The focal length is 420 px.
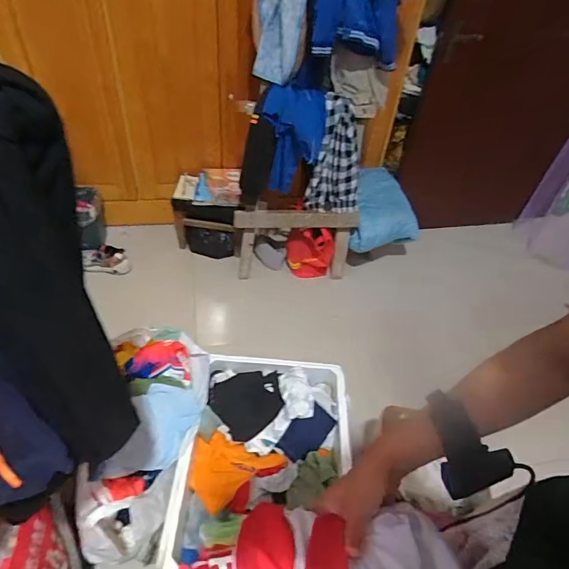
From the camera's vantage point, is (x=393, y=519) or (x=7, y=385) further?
(x=7, y=385)

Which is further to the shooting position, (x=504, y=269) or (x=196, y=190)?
(x=504, y=269)

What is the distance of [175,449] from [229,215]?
40.97 inches

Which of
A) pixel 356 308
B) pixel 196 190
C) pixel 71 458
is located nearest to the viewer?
pixel 71 458

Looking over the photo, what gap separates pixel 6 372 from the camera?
0.479 m

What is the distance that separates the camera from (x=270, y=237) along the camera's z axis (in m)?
2.038

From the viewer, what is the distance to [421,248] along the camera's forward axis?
2.123m

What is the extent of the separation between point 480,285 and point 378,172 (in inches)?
32.46

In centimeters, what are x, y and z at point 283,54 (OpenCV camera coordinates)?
(-0.4, -77.1, 140.5)

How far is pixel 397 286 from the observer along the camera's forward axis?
2120mm

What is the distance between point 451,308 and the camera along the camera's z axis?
2184 millimetres

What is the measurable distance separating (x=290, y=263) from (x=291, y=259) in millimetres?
22

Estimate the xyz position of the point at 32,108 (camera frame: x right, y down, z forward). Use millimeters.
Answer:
(-248, -173, 413)

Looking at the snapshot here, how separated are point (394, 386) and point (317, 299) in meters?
0.587

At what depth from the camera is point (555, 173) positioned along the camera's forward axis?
2.211 m

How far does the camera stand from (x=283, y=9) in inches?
52.15

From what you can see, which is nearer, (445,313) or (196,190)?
(196,190)

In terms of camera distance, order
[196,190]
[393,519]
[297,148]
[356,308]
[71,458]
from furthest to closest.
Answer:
[356,308] > [196,190] > [297,148] > [71,458] > [393,519]

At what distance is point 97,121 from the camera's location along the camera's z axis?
5.972 feet

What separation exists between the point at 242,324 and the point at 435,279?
40.44 inches

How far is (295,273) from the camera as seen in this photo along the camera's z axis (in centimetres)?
190.0

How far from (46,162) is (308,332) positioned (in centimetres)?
169.4

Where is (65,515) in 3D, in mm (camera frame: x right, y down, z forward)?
(-527, 555, 1006)
